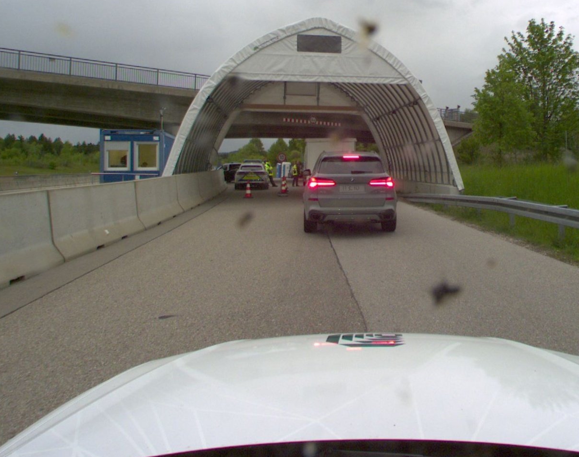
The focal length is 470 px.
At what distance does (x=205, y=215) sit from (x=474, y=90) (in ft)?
63.5

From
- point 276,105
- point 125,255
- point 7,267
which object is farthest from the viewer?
point 276,105

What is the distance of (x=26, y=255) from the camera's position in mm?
7289

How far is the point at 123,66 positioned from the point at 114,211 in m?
23.4

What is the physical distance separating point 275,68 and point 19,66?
62.7ft

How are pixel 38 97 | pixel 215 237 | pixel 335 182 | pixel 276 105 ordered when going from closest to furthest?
pixel 335 182
pixel 215 237
pixel 276 105
pixel 38 97

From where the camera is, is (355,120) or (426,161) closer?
(426,161)

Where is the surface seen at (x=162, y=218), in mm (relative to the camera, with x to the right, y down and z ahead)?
(-3180, -319, 12882)

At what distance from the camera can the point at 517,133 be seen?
2421 centimetres

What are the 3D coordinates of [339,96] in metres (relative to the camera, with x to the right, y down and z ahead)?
(2.99, -7.52, 26.14)

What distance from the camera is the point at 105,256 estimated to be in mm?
8402

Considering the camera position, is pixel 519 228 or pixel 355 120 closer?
pixel 519 228

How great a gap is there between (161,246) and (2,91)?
1034 inches

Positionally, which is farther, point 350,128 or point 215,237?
point 350,128

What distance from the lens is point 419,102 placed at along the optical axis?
17760 mm

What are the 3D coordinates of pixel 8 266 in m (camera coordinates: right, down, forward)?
(-3.59, 0.42, 6.87)

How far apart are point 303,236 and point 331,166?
4.95 ft

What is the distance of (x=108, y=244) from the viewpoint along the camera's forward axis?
9560 mm

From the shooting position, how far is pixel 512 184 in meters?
12.9

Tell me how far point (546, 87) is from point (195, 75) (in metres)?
24.7

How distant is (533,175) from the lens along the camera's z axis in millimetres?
14669

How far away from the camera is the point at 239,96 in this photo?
23805mm

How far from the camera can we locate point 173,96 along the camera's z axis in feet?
105
